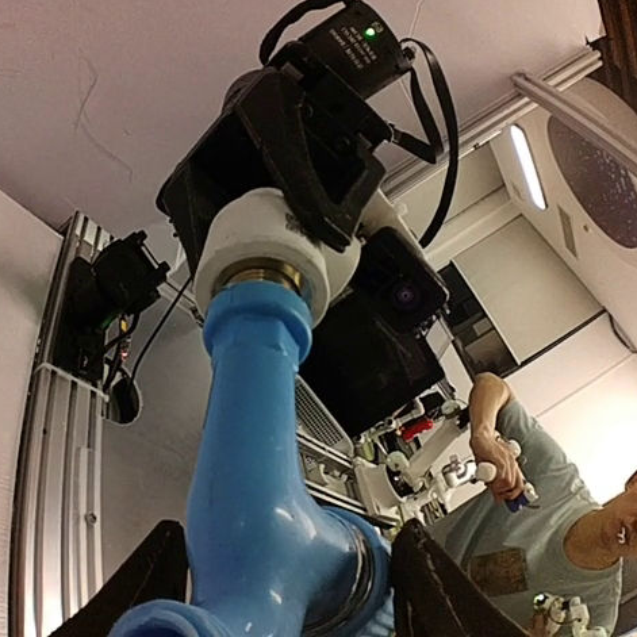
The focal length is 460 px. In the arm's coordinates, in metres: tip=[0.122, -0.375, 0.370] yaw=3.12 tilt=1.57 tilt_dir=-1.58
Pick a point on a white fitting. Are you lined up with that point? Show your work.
White fitting: at (256, 227)
Going straight down, the gripper lands at: (295, 537)
Error right in the image: about -0.049 m
Error up in the image: about 0.053 m
Image right, in the arm's axes = (cos(yaw), sin(yaw)) = (cos(3.12), sin(3.12)) = (-1.000, 0.022)
Image up, in the arm's axes = (-sin(yaw), cos(yaw)) = (-0.022, -1.000)
Move = error right * image right + error up * image up = -0.049 * (-1.000, 0.022) + 0.053 * (-0.022, -1.000) = (0.048, -0.054) m
New position = tip + move = (0.122, -0.375) + (0.048, -0.054) = (0.170, -0.429) m
Distance to move = sqrt(0.048^2 + (-0.054)^2) = 0.072 m
Lined up (within 0.02 m)? 0.072 >= 0.02, so no
